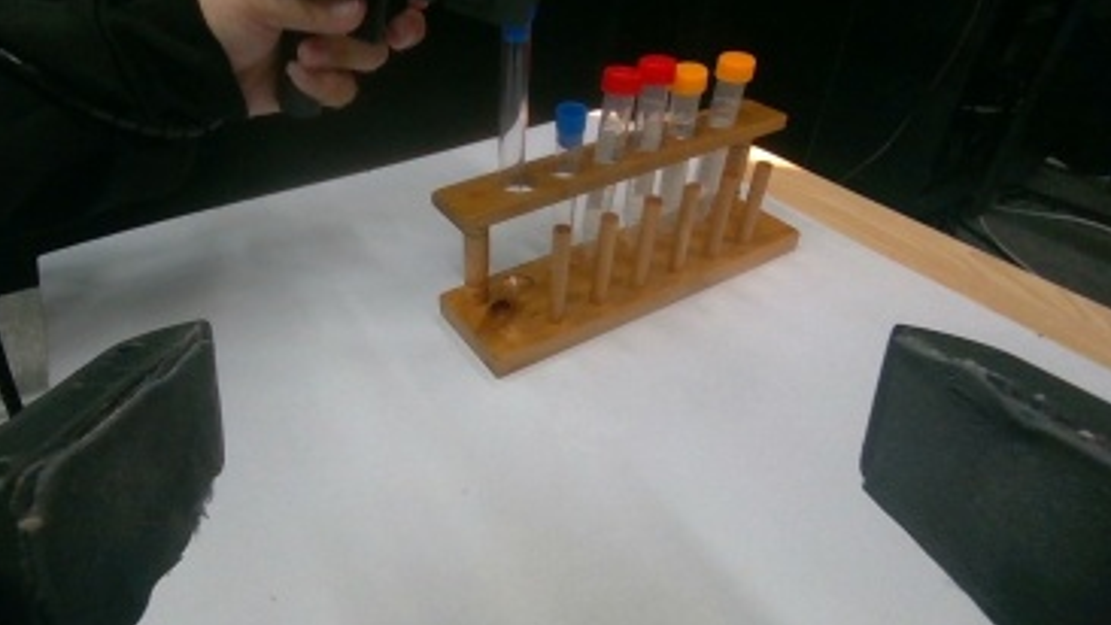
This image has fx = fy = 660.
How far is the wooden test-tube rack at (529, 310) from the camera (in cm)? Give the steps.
Physical span ≈ 19.3 cm
Edges: (465, 283), (763, 195)
Span in the image = √((763 - 465)² + (283 - 195)²) = 311 px
Depth = focal length · physical span / span in the image = 660 · 19.3 / 311 = 41.0 cm
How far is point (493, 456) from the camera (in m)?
0.32
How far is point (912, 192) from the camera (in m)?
1.44
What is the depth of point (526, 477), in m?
0.31
